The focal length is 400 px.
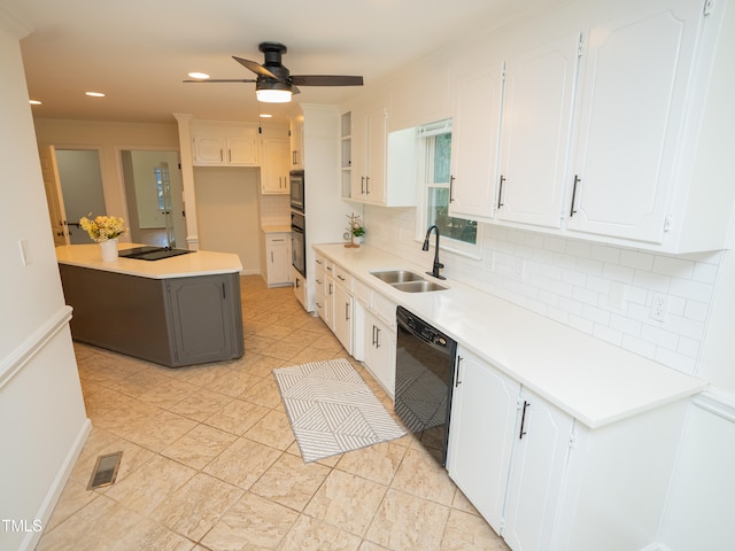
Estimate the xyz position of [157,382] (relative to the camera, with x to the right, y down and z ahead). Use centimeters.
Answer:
(-175, 90, 331)

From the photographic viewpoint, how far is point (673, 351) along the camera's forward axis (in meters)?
1.63

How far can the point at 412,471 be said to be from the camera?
232 cm

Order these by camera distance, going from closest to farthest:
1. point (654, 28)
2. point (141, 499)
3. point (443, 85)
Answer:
point (654, 28)
point (141, 499)
point (443, 85)

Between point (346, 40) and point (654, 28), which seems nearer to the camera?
point (654, 28)

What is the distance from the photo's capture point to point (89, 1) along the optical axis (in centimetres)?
191

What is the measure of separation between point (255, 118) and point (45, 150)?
9.84 ft

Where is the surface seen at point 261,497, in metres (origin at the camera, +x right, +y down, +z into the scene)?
(-0.57, 1.19, 2.12)

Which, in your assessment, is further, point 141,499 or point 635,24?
point 141,499

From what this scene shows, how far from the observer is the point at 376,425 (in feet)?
9.04

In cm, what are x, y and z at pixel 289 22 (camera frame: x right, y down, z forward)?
(-42, -136, 213)

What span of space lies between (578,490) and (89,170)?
29.3 ft

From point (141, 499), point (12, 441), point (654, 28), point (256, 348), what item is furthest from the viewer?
point (256, 348)

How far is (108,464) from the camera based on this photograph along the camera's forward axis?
2357 mm

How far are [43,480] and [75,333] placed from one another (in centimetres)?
246

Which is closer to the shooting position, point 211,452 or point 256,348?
point 211,452

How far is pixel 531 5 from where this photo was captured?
5.98 ft

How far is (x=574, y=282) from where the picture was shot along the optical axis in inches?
80.4

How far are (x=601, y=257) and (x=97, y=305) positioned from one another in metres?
4.15

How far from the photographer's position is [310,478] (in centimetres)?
226

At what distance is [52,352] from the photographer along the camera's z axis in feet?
7.36

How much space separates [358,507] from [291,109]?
4.38 m

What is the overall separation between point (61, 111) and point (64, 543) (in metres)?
5.17
